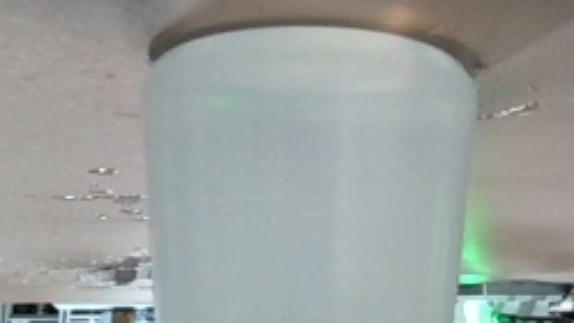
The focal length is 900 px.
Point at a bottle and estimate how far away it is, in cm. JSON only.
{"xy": [307, 294], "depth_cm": 15.7}
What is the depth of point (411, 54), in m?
0.171
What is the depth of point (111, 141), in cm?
26.9
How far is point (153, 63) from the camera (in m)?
0.189
